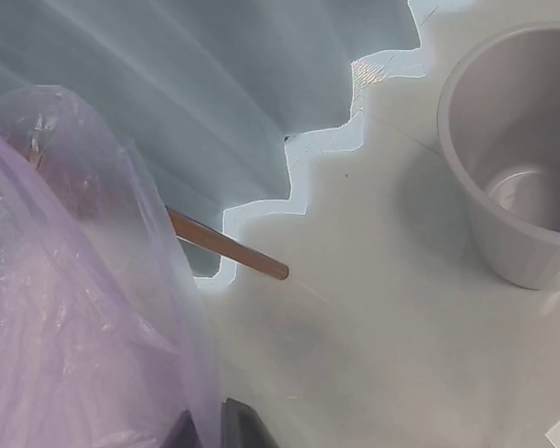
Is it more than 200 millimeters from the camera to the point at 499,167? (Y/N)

Y

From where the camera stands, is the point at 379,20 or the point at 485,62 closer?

The point at 485,62

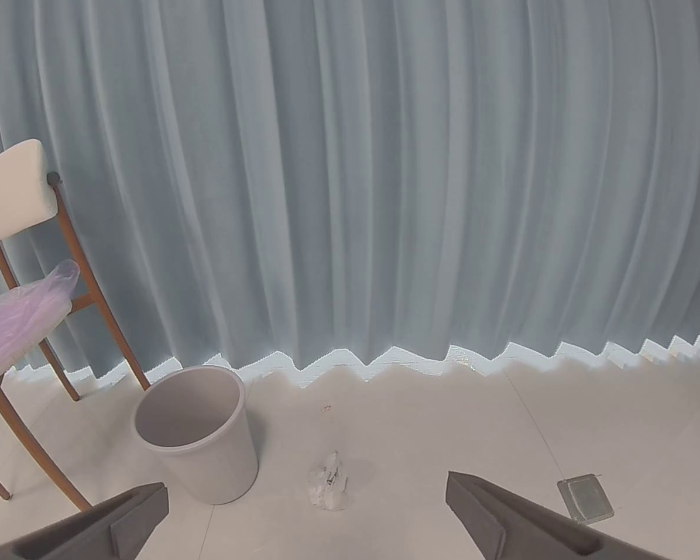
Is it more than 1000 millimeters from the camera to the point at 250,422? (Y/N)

N

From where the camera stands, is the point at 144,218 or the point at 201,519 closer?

The point at 201,519

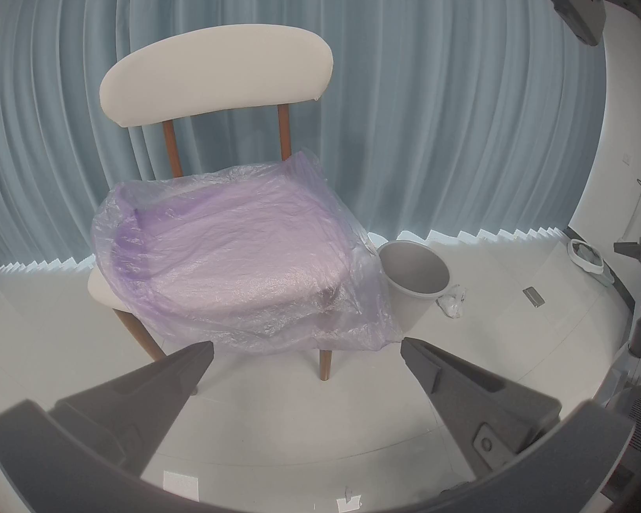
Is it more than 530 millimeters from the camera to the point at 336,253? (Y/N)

N

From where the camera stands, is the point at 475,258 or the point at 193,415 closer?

The point at 193,415

